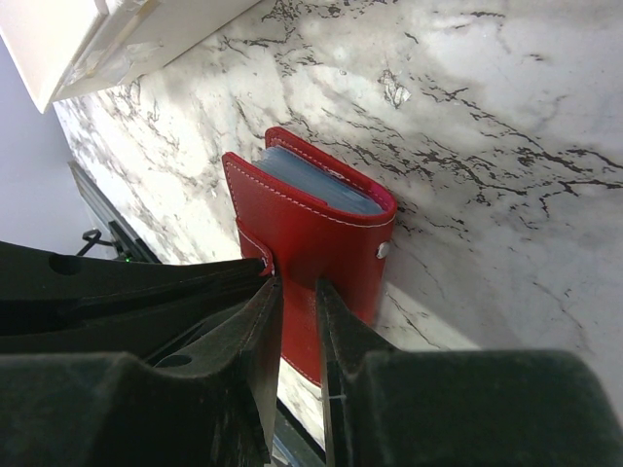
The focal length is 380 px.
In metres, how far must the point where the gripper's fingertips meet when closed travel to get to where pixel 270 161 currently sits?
0.052

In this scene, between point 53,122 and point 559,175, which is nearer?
point 559,175

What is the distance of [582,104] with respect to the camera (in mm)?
80

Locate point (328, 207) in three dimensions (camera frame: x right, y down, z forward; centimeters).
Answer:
(0.5, -0.9, 12.6)

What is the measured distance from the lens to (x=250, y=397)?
70 millimetres

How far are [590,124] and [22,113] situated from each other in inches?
29.25

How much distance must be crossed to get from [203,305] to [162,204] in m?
0.243

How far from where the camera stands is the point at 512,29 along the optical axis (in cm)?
8.4

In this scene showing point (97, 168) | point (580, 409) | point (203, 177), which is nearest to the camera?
point (580, 409)

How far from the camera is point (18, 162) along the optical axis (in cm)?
62.2

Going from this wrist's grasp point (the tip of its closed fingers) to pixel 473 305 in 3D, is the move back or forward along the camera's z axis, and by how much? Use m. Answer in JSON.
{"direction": "back", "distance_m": 0.025}

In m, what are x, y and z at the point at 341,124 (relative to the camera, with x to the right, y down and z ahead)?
(0.009, -0.040, 0.135)

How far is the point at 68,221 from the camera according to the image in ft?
2.387

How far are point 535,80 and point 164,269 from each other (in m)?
0.119

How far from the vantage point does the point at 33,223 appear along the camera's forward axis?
688 millimetres

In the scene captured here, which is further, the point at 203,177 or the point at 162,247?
the point at 162,247

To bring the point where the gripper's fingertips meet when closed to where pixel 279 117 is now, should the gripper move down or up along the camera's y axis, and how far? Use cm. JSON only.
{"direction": "up", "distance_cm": 7.0}

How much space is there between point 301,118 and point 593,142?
0.324ft

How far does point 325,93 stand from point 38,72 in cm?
17.5

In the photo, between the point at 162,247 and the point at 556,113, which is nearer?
the point at 556,113

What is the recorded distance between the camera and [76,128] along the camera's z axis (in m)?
0.506

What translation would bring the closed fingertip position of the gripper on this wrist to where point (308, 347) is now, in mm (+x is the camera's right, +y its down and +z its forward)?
(3, 32, 28)

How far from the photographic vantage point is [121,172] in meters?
0.417

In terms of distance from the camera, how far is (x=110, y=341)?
10.2 centimetres

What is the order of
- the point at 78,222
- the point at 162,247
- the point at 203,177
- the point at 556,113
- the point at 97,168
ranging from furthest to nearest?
the point at 78,222 → the point at 97,168 → the point at 162,247 → the point at 203,177 → the point at 556,113

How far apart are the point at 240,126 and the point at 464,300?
12.9 centimetres

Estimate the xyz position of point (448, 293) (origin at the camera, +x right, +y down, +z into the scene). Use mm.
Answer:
(46, 20, 131)
